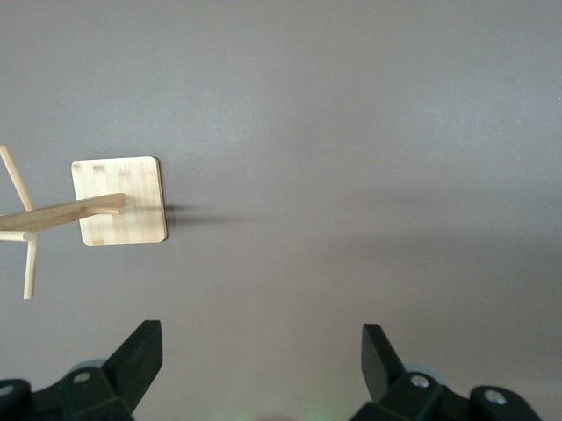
<question>Checking: how far is the table at pixel (x=261, y=326) from my camera right now? No need to be exact. Say it as you would aloud.</question>
<answer>six hundred seventy millimetres</answer>
